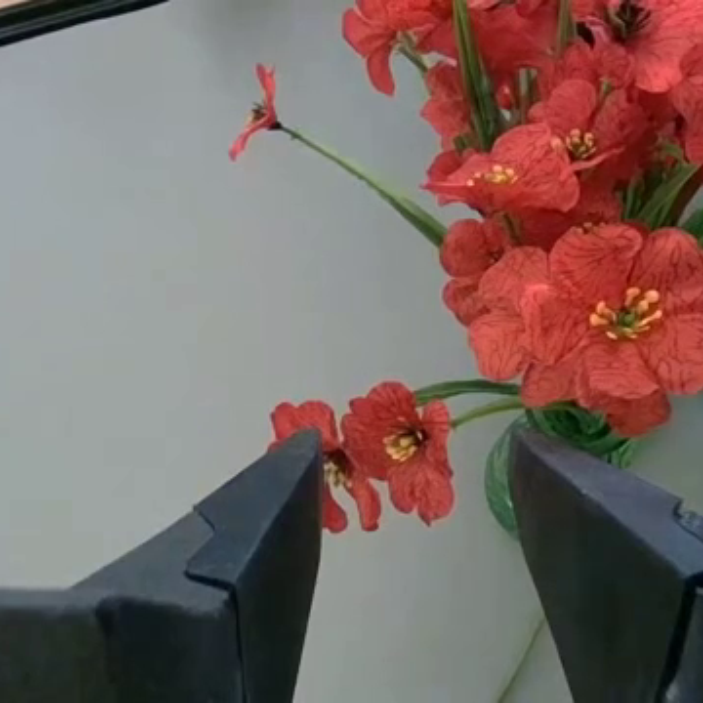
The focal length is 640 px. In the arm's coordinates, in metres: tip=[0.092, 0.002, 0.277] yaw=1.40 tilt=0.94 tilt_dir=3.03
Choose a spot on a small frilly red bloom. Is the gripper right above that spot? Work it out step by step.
Small frilly red bloom: pixel (395, 436)
Spot straight below the gripper: (420, 683)
Gap right in the image ≈ -0.004 m
Gap up in the image ≈ 0.018 m
Image right, in the arm's axes = (cos(yaw), sin(yaw)) = (cos(1.40), sin(1.40)) = (0.170, 0.985)
Image up, in the arm's axes = (-sin(yaw), cos(yaw)) = (-0.985, 0.170)
Move = gap right × image right + gap up × image up = -0.004 × (0.170, 0.985) + 0.018 × (-0.985, 0.170) = (-0.018, -0.001) m
Goal = tip + move = (0.092, 0.002) + (-0.018, -0.001) = (0.074, 0.001) m
Length of the move = √((-0.018)² + (-0.001)²) = 0.018 m
Lined up (within 0.02 m)? 0.018 < 0.02, so yes
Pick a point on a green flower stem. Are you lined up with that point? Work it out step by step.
Green flower stem: pixel (407, 207)
Spot straight below the gripper: (420, 683)
Gap right in the image ≈ 0.002 m
Gap up in the image ≈ 0.127 m
Image right, in the arm's axes = (cos(yaw), sin(yaw)) = (cos(1.40), sin(1.40)) = (0.170, 0.985)
Image up, in the arm's axes = (-sin(yaw), cos(yaw)) = (-0.985, 0.170)
Move = gap right × image right + gap up × image up = 0.002 × (0.170, 0.985) + 0.127 × (-0.985, 0.170) = (-0.125, 0.024) m
Goal = tip + move = (0.092, 0.002) + (-0.125, 0.024) = (-0.033, 0.026) m
Length of the move = √((-0.125)² + 0.024²) = 0.127 m
Lined up (within 0.02 m)? 0.127 ≥ 0.02, so no
